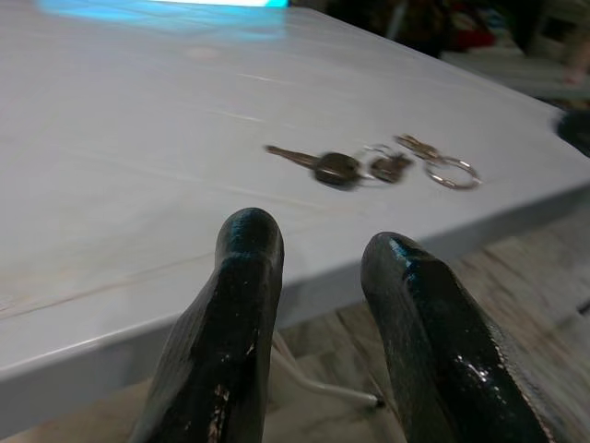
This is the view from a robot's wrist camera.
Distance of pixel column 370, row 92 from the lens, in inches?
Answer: approximately 17 inches
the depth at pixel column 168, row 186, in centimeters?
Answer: approximately 25 centimeters
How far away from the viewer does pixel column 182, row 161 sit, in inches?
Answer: approximately 11 inches
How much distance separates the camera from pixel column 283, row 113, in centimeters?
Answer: approximately 36 centimeters
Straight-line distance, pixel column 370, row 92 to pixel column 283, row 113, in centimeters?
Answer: approximately 13 centimeters
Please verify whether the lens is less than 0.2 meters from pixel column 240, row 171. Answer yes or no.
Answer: no
